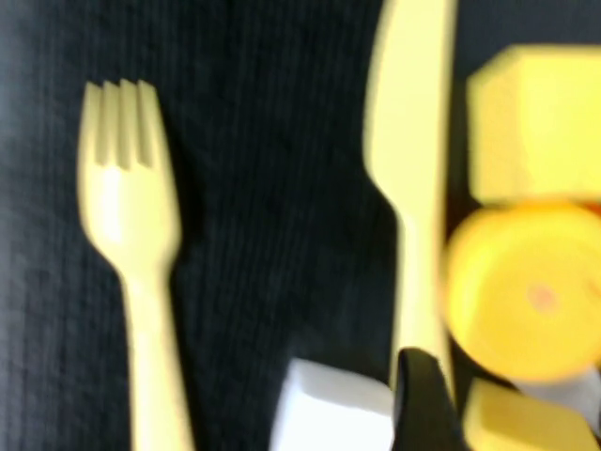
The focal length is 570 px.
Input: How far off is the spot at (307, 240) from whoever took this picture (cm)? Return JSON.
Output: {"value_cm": 17.7}
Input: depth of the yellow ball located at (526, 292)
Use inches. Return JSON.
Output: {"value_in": 6.4}
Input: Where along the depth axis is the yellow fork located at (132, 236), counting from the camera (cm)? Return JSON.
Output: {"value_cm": 16.4}
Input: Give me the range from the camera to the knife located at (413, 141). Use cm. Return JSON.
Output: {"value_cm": 17.0}
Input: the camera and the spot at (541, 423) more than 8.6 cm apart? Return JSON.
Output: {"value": true}
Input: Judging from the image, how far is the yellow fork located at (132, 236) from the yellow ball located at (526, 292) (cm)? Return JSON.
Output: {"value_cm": 11.4}
